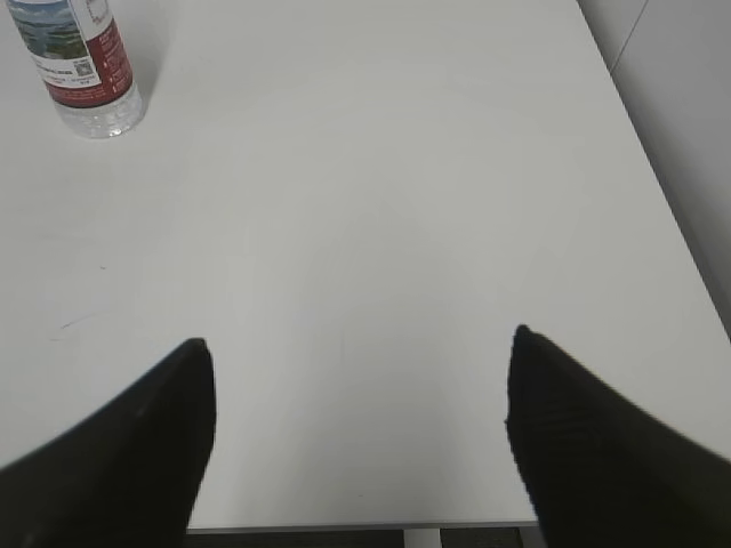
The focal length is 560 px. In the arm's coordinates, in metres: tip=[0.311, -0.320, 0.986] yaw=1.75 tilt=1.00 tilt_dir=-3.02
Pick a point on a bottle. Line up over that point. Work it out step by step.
Bottle: at (72, 39)
Going straight down, the gripper lands at: (321, 519)
Offset right in the picture ≈ -0.176 m
Offset up in the picture ≈ 0.288 m
Picture right, in the arm's axes = (cos(yaw), sin(yaw)) = (cos(1.75), sin(1.75)) = (-0.178, 0.984)
Picture up, in the arm's axes = (-sin(yaw), cos(yaw)) = (-0.984, -0.178)
Move = offset right × picture right + offset up × picture up = -0.176 × (-0.178, 0.984) + 0.288 × (-0.984, -0.178) = (-0.252, -0.224) m
Goal = tip + move = (0.311, -0.320) + (-0.252, -0.224) = (0.059, -0.544) m
Length of the move = √((-0.252)² + (-0.224)²) = 0.337 m
Lined up already (within 0.02 m)? 0.337 ≥ 0.02, so no
